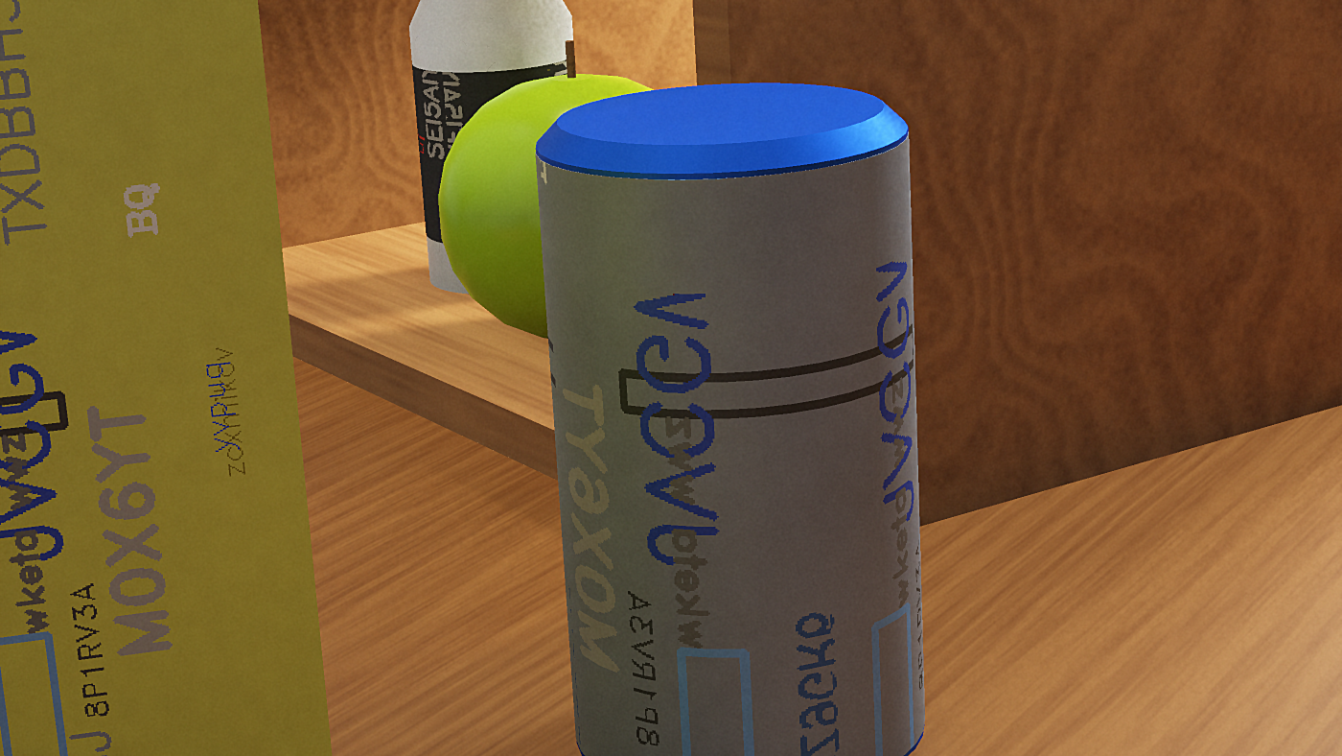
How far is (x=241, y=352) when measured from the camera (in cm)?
38.3

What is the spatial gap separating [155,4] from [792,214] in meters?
0.114

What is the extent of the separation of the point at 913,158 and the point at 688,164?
161mm

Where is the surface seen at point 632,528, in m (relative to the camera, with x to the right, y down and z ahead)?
(-0.007, 0.026, 0.446)

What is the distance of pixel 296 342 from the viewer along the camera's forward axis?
0.770 m

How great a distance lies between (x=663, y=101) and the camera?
46.6 centimetres

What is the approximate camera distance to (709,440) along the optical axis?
1.429 ft

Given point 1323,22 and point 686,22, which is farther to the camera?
point 686,22

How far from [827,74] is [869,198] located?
0.421ft

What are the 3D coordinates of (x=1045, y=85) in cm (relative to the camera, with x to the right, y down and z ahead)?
(8.7, -6.8, 59.3)

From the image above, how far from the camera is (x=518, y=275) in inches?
27.19

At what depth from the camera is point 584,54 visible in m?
0.904

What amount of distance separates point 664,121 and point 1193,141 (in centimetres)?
21.7

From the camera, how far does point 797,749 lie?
45.2 cm

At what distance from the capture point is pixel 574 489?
1.497ft

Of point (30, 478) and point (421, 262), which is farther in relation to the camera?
point (421, 262)

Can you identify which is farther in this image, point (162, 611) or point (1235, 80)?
point (1235, 80)

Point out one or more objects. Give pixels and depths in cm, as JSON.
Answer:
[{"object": "can", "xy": [735, 420], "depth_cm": 43.4}]
